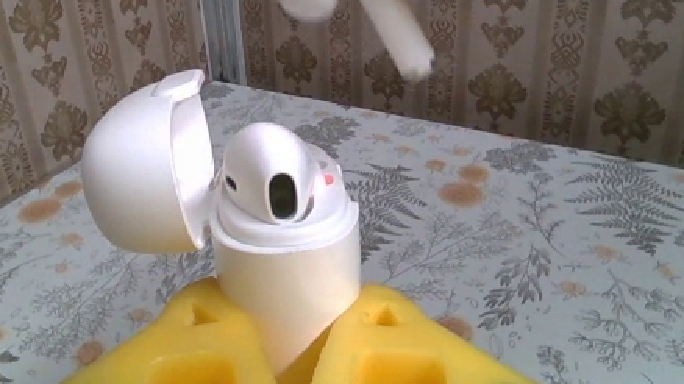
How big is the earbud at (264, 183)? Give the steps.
Real span ≈ 1.3 cm
Endpoints: (253, 217), (283, 128)
Span in the image = sqrt((283 - 253)^2 + (217 - 128)^2) = 94 px
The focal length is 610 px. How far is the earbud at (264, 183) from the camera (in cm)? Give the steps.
Depth = focal length * real span / span in the image = 610 * 1.3 / 94 = 8.4 cm
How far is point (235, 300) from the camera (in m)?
0.089
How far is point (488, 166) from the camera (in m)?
0.617
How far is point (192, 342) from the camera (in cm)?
7.9
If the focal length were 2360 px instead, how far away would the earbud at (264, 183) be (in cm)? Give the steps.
Depth = focal length * real span / span in the image = 2360 * 1.3 / 94 = 32.6 cm
